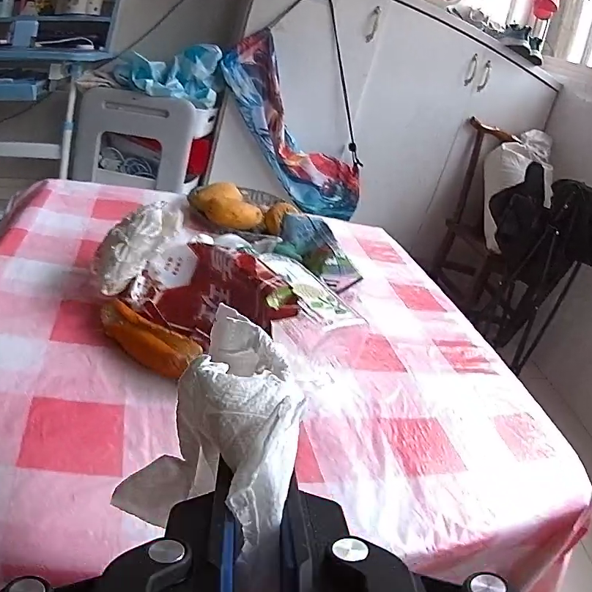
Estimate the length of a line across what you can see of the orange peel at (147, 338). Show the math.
Real span ≈ 2.9 cm
Edge pixels: (137, 362), (156, 321)
Apparent span = √((156 - 137)² + (362 - 321)²) = 45 px
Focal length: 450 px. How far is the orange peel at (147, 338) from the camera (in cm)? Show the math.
Distance from the camera = focal length × real span / apparent span = 450 × 2.9 / 45 = 29.0 cm
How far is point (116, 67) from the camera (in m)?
1.13
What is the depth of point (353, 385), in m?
0.34
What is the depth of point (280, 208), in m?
0.52
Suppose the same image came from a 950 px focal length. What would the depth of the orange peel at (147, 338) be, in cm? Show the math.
Distance from the camera = focal length × real span / apparent span = 950 × 2.9 / 45 = 61.2 cm
